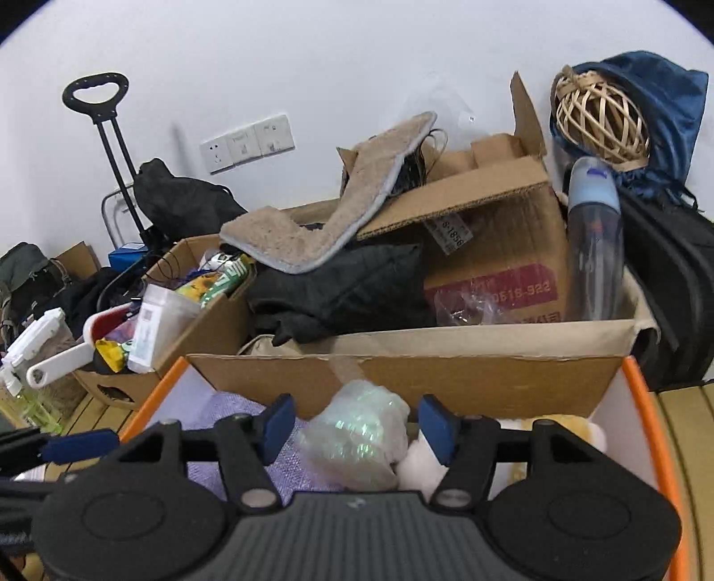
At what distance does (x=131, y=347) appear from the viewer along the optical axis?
0.847 feet

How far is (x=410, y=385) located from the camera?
8.17 inches

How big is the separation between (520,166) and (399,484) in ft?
0.983

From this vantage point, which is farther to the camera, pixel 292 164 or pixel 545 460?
pixel 292 164

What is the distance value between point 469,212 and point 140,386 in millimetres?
388

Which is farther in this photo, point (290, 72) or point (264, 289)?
point (290, 72)

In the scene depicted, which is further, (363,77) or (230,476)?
(363,77)

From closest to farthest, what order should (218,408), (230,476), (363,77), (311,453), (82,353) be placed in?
(230,476)
(311,453)
(218,408)
(82,353)
(363,77)

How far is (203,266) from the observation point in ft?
1.599

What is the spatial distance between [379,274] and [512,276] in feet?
0.567

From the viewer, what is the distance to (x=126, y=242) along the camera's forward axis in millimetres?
936

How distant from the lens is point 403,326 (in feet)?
0.920

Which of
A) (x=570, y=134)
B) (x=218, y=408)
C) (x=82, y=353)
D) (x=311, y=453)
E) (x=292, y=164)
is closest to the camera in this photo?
(x=311, y=453)

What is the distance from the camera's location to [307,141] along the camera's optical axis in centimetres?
67.5

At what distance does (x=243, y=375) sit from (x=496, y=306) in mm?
256

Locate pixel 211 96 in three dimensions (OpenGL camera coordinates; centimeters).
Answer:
(-36.6, 56.0, -62.3)

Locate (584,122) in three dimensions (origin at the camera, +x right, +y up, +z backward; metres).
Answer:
(0.393, 0.348, -0.397)

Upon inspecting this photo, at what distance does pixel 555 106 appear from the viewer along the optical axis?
45.8 centimetres

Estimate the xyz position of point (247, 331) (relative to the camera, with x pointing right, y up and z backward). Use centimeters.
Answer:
(-12.9, -1.0, -37.3)

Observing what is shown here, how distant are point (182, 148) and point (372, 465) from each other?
918 millimetres

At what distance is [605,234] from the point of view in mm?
278

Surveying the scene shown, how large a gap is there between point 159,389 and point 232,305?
14.7 cm

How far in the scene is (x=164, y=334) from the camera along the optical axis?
263 millimetres
